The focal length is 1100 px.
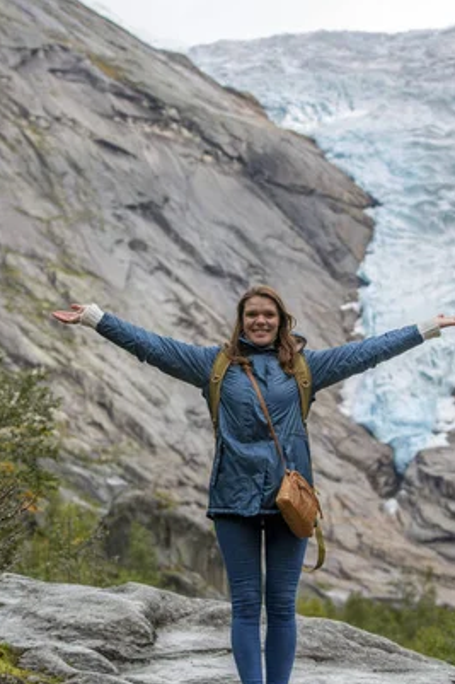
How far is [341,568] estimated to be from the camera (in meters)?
59.7

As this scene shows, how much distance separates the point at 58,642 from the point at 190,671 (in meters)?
1.28

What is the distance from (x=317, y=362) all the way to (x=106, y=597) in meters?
6.13

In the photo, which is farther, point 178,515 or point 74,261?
point 74,261

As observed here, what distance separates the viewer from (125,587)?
15102 mm

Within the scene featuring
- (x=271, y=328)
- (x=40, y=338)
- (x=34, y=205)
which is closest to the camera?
(x=271, y=328)

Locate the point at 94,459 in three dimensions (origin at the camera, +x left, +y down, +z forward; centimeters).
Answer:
(653, 579, 5447)

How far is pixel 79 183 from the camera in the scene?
254 feet

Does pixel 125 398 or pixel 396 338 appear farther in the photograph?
pixel 125 398

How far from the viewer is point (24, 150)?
7564 centimetres

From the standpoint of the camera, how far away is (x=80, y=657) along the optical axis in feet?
32.8

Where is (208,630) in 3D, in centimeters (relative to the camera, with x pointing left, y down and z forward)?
(23, 357, 1365)

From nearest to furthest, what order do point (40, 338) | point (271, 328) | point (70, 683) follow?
point (271, 328) → point (70, 683) → point (40, 338)

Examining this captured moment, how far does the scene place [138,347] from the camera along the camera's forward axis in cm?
764

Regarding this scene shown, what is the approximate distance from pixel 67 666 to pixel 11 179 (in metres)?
65.8

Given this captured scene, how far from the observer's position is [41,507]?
125 ft

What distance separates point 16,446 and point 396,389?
192ft

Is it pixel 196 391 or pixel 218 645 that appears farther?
pixel 196 391

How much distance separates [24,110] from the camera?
7916cm

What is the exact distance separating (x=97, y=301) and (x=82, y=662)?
190 feet

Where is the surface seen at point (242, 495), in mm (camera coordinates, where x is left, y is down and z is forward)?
(-98, 984, 7064)

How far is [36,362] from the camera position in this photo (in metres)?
58.0

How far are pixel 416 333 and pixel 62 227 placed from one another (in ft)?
217
